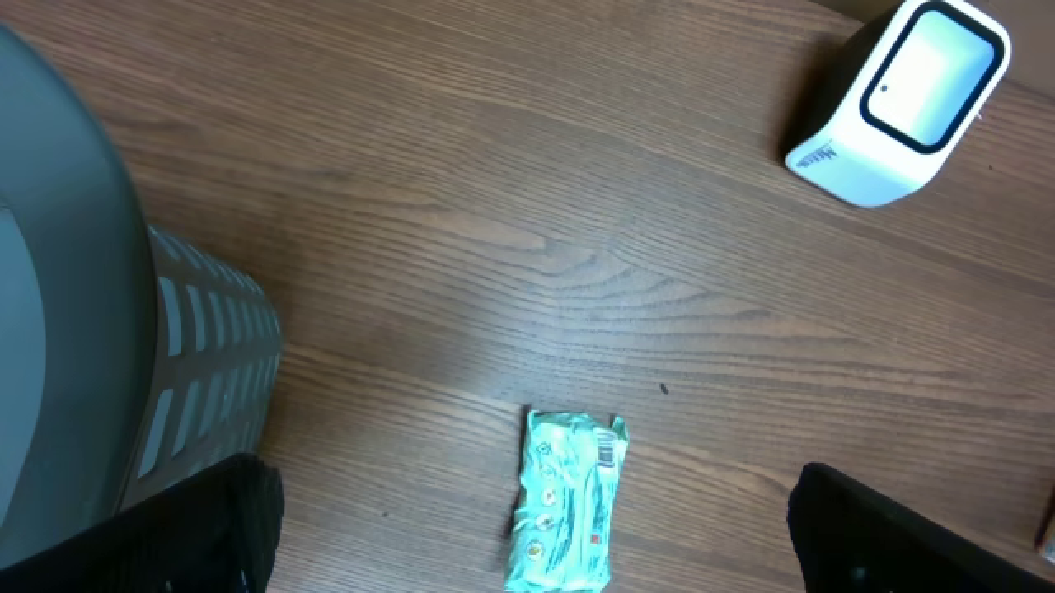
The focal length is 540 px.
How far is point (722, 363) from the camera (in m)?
0.41
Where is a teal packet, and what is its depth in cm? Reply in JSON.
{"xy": [572, 447], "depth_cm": 37.1}
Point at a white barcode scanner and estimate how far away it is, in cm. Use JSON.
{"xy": [920, 66], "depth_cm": 35.7}
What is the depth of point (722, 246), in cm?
41.8
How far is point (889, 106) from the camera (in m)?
0.36
